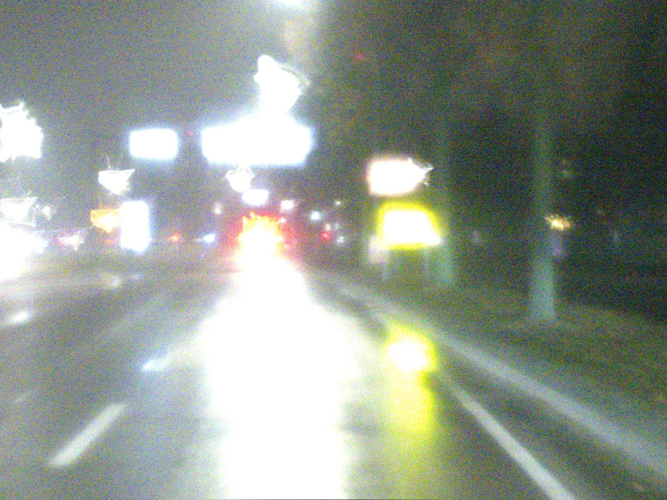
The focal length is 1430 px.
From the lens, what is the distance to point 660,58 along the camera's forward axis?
17.5 meters

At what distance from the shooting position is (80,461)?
9360 millimetres

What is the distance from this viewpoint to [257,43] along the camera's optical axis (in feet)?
240

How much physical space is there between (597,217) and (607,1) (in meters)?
48.8

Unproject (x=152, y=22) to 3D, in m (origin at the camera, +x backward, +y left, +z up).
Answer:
(-72.58, 9.22, 11.53)

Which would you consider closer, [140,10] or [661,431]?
[661,431]

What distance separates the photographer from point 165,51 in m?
73.0

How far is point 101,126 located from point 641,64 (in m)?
57.4

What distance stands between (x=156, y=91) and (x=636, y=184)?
25320 mm

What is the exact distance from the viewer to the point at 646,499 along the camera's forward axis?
834 centimetres

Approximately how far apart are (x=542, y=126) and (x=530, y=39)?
1.20m

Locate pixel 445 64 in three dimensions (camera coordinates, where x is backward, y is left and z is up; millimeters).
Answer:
(-33646, -2627, 4343)

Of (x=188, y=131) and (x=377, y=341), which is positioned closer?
(x=377, y=341)

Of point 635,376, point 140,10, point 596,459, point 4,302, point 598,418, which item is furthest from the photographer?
point 140,10

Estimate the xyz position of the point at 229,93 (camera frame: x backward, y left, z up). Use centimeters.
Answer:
(-7347, 538, 803)

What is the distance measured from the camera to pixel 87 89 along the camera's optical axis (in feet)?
239

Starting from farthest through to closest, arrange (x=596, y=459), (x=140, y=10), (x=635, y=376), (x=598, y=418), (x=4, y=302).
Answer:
(x=140, y=10), (x=4, y=302), (x=635, y=376), (x=598, y=418), (x=596, y=459)

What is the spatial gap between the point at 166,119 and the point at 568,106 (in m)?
55.2

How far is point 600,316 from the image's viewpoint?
2187 cm

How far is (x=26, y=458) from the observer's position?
944 centimetres

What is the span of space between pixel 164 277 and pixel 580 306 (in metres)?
51.1

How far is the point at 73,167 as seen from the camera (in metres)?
73.1

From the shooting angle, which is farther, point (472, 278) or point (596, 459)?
point (472, 278)
